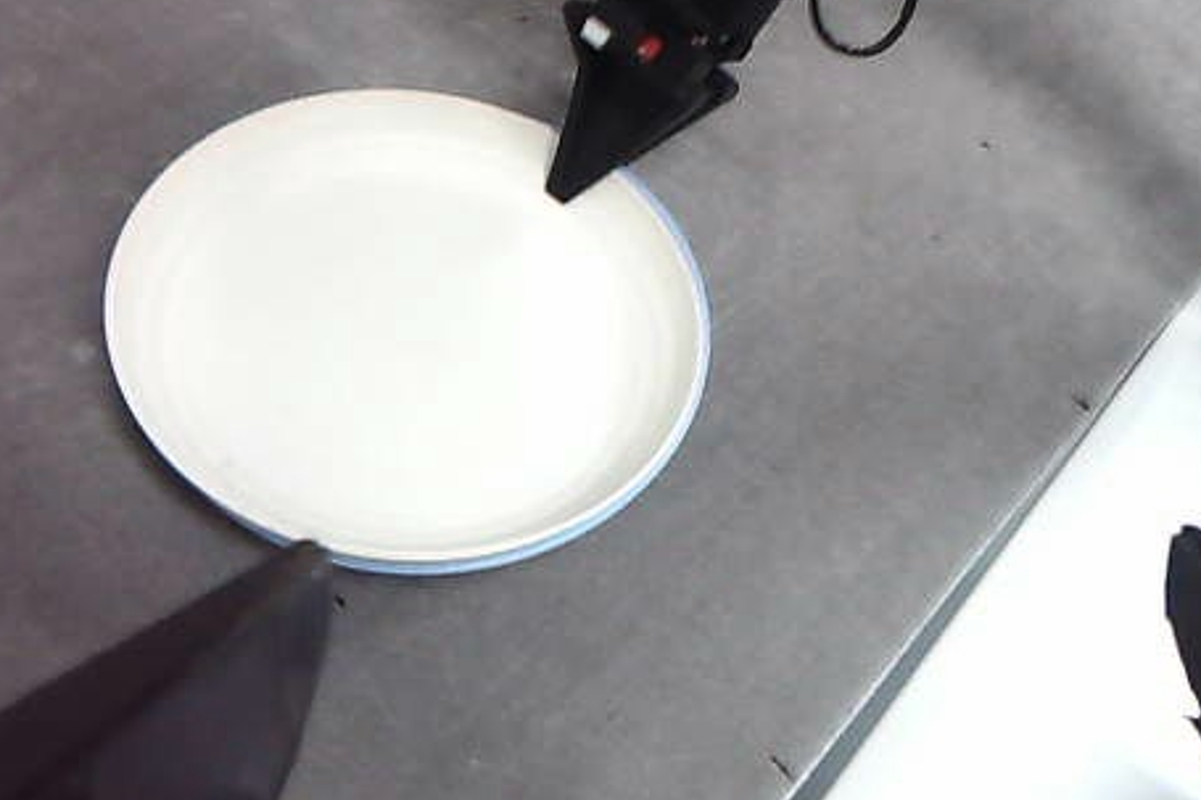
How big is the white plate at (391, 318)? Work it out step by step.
Physical size ≈ 22.1 cm
Edges: (104, 332), (708, 332)
Size in pixels = 708 - 104 = 604 px
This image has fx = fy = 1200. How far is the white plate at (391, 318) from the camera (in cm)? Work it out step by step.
Depth = focal length × physical size / size in pixels = 1200 × 22.1 / 604 = 43.9 cm
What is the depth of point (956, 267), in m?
0.572
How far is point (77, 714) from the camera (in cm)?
8.7
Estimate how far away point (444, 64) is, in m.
0.574
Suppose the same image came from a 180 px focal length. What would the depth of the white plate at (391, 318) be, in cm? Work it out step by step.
Depth = focal length × physical size / size in pixels = 180 × 22.1 / 604 = 6.6 cm
